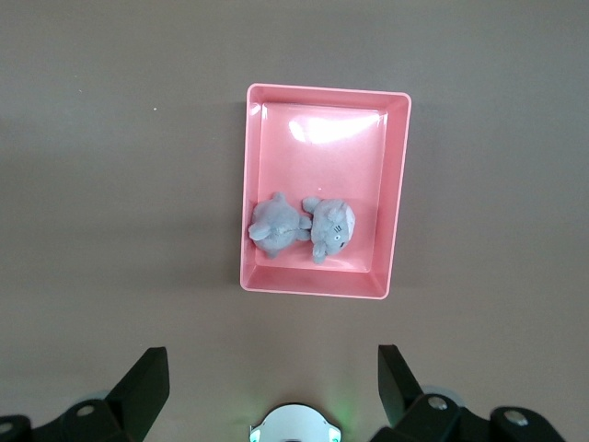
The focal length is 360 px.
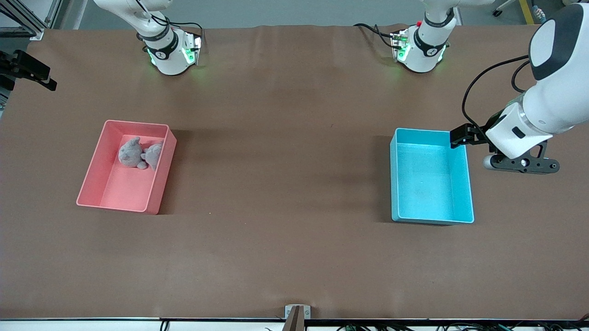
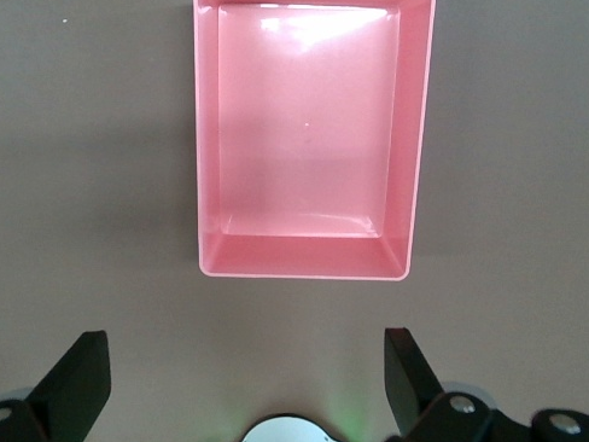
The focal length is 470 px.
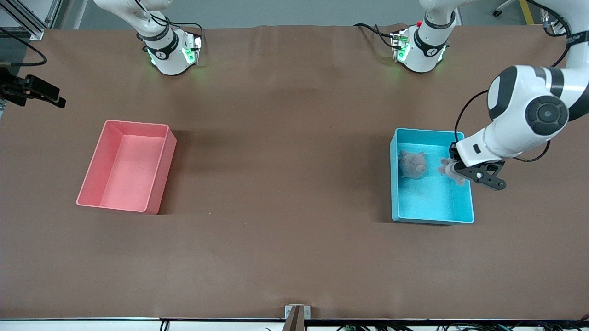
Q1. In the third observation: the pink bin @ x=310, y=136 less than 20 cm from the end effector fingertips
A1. no

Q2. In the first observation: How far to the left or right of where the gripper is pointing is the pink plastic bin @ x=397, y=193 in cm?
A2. right by 17.0

